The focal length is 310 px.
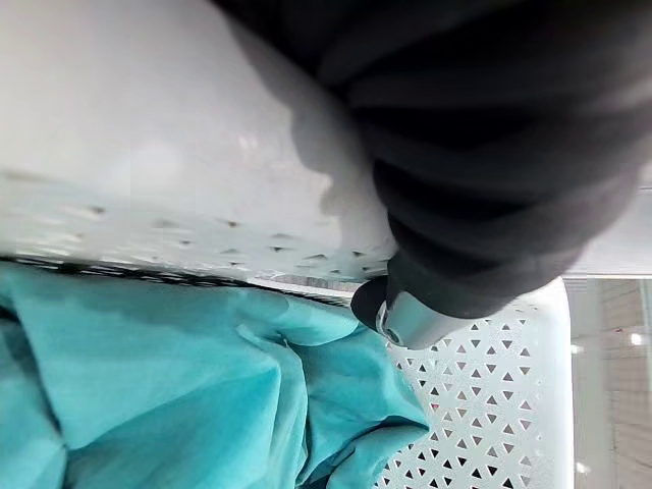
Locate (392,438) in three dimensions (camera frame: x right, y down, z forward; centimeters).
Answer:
(3.6, 11.4, 19.2)

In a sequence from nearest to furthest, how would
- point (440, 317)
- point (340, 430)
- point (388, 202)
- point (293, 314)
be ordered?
point (388, 202) → point (440, 317) → point (293, 314) → point (340, 430)

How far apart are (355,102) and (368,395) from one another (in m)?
0.163

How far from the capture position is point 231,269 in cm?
10.0

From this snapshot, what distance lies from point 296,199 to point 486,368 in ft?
0.602

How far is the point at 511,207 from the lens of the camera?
54 millimetres

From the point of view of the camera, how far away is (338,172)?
6.4cm

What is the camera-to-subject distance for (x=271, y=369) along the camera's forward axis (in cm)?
12.0

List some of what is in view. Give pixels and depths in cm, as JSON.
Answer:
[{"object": "teal garment", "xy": [153, 377], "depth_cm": 9.6}]

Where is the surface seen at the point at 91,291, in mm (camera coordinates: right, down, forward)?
(-71, 11, 91)

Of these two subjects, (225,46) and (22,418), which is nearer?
(225,46)

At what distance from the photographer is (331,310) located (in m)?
0.149

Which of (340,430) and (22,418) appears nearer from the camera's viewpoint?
(22,418)

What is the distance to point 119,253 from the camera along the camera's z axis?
0.265ft

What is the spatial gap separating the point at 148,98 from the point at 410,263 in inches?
2.40

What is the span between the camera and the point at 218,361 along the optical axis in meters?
0.108

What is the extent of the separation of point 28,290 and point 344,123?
9.4cm

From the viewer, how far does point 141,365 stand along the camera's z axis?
9.3 cm
